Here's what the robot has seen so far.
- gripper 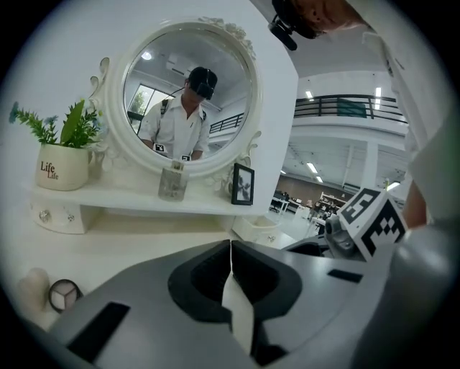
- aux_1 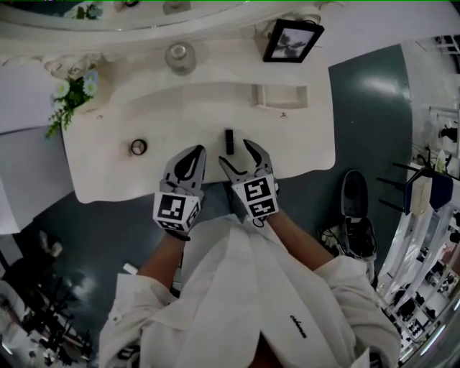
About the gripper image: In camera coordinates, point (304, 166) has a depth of 428 cm.
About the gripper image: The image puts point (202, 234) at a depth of 30 cm.
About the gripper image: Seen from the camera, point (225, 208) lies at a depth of 32 cm.
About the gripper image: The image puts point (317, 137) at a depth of 207 cm.
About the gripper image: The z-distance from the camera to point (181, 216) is 34 cm.
